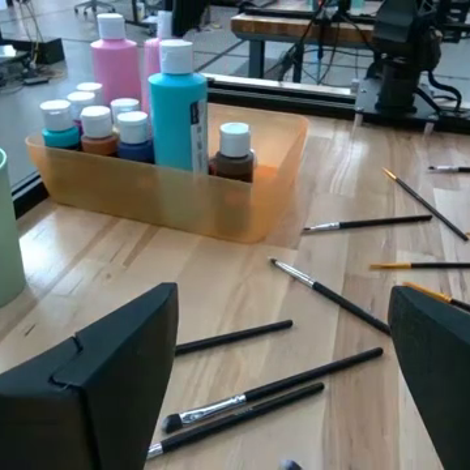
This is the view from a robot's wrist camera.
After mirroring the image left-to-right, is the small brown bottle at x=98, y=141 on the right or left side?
right
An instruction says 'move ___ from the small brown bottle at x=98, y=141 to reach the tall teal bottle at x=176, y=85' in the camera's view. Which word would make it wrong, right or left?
left
